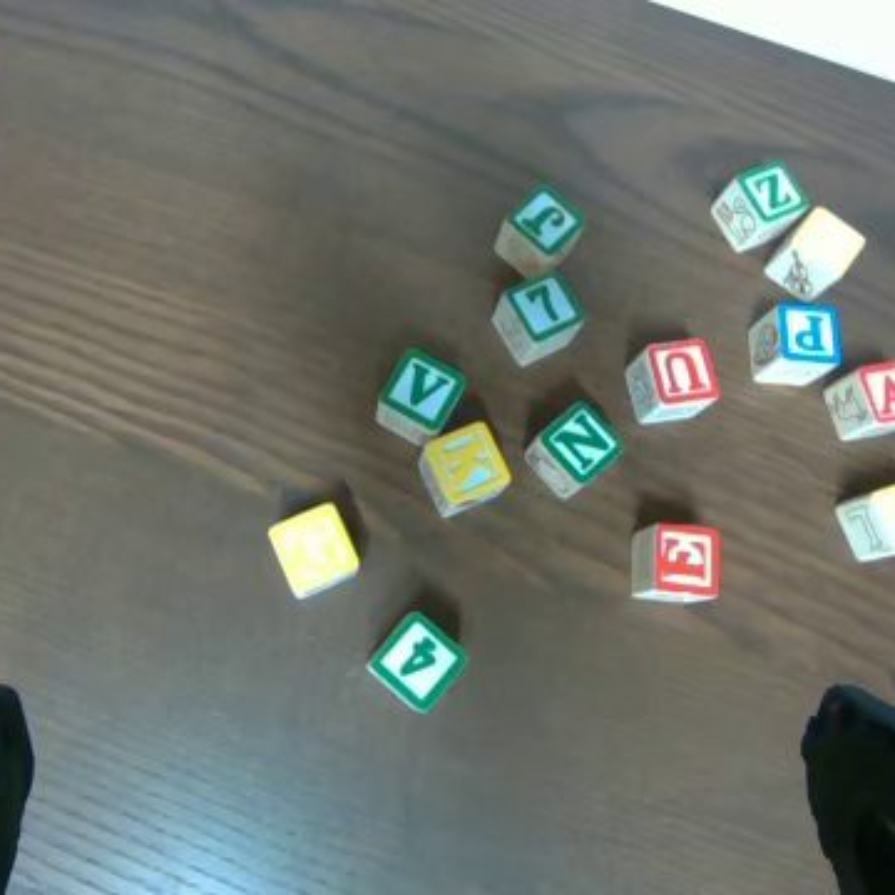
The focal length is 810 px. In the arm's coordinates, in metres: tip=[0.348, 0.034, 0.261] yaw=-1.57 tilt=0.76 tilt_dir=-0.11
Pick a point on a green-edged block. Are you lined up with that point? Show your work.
Green-edged block: at (418, 660)
Going straight down, the gripper lands at: (338, 707)
Error right in the image ≈ 0.031 m
Error up in the image ≈ 0.020 m
Image right, in the arm's axes = (cos(yaw), sin(yaw)) = (cos(-1.57), sin(-1.57)) = (0.001, -1.000)
Image up, in the arm's axes = (-sin(yaw), cos(yaw)) = (1.000, 0.001)
Move = error right × image right + error up × image up = 0.031 × (0.001, -1.000) + 0.020 × (1.000, 0.001) = (0.020, -0.031) m
Goal = tip + move = (0.348, 0.034) + (0.020, -0.031) = (0.368, 0.003) m
Length of the move = √(0.020² + (-0.031)²) = 0.037 m
Lined up (within 0.02 m)? 0.037 ≥ 0.02, so no
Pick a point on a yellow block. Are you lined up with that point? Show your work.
Yellow block: at (314, 548)
Going straight down, the gripper lands at: (338, 707)
Error right in the image ≈ -0.013 m
Error up in the image ≈ 0.065 m
Image right, in the arm's axes = (cos(yaw), sin(yaw)) = (cos(-1.57), sin(-1.57)) = (0.001, -1.000)
Image up, in the arm's axes = (-sin(yaw), cos(yaw)) = (1.000, 0.001)
Move = error right × image right + error up × image up = -0.013 × (0.001, -1.000) + 0.065 × (1.000, 0.001) = (0.065, 0.013) m
Goal = tip + move = (0.348, 0.034) + (0.065, 0.013) = (0.413, 0.047) m
Length of the move = √(0.065² + 0.013²) = 0.066 m
Lined up (within 0.02 m)? 0.066 ≥ 0.02, so no
